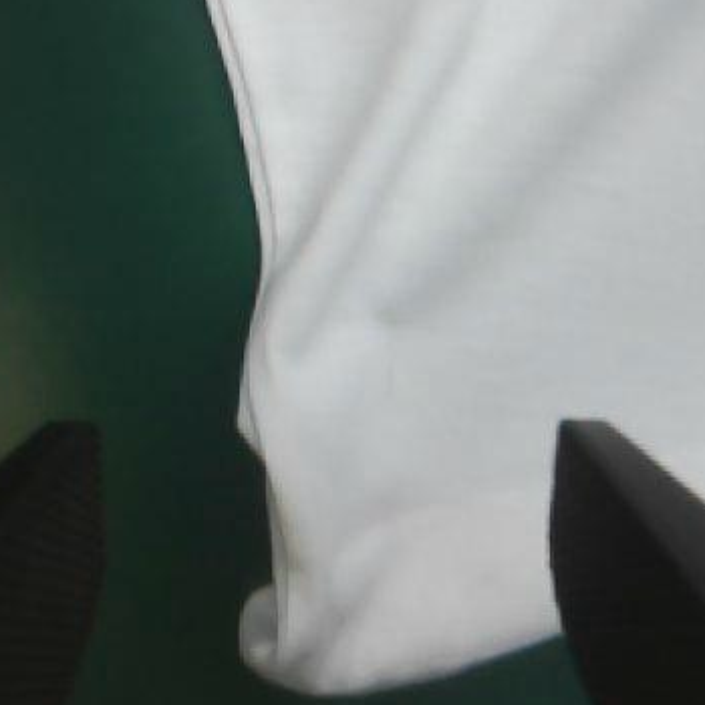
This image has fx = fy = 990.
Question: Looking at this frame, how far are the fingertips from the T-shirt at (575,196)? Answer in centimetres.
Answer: 11.6 cm.

